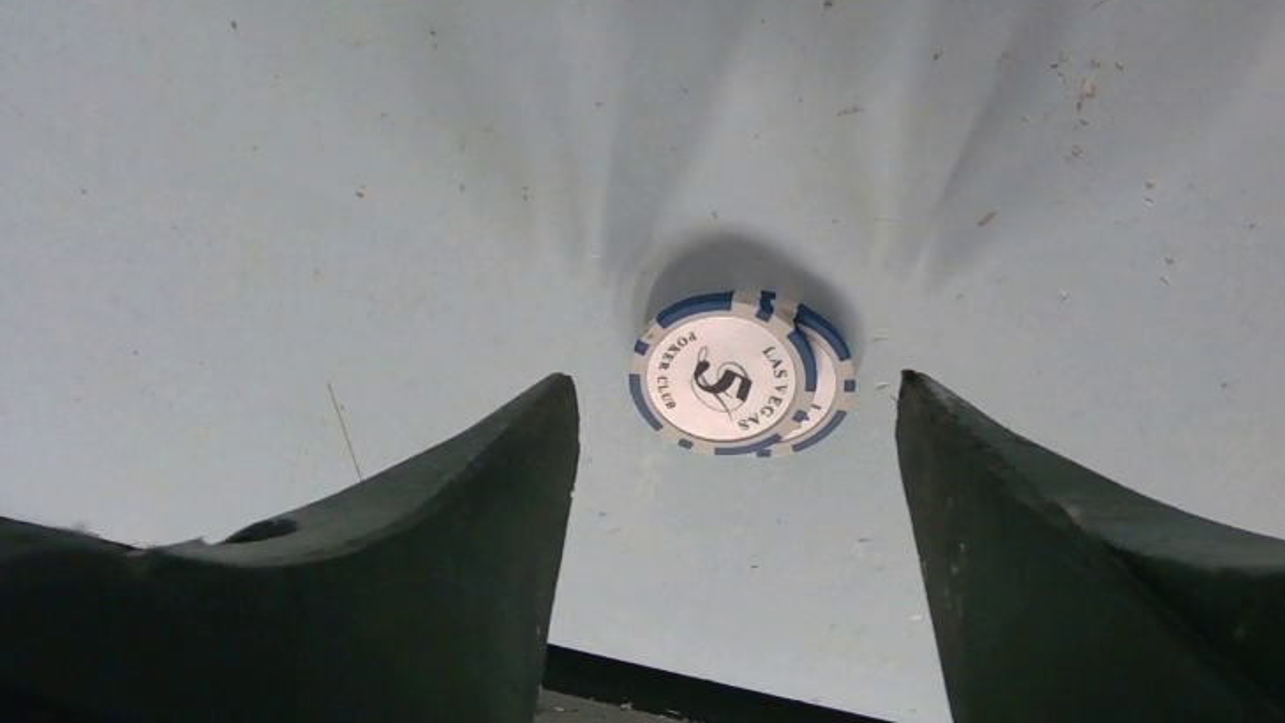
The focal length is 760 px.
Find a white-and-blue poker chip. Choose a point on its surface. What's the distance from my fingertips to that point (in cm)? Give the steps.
Where the fingertips would meet: at (736, 390), depth ≈ 14.9 cm
White-and-blue poker chip: at (725, 360), depth ≈ 15.8 cm
Ahead = object depth - fingertip depth = 15.8 - 14.9 = 0.9 cm
Right of the fingertips ≈ -0.2 cm
Down from the fingertips ≈ -0.5 cm
Total distance = sqrt(ahead^2 + right^2 + down^2) = sqrt(0.9^2 + (-0.2)^2 + (-0.5)^2) = 1.0 cm
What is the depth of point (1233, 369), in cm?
16.7
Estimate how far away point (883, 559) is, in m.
0.197
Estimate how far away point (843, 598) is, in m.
0.205
